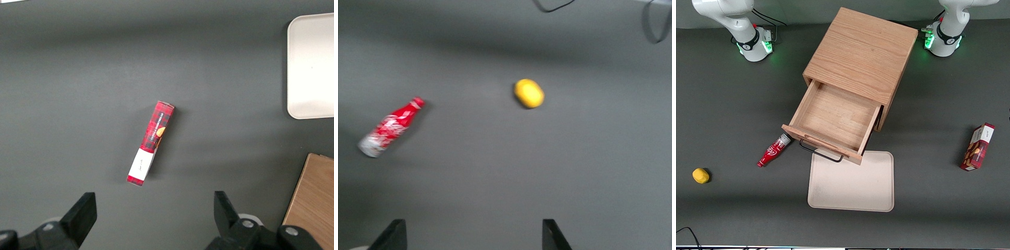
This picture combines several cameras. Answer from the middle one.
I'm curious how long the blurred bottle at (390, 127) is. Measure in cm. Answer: About 20.1 centimetres
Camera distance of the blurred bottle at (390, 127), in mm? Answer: About 567 millimetres
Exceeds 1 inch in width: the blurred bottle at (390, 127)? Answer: Yep
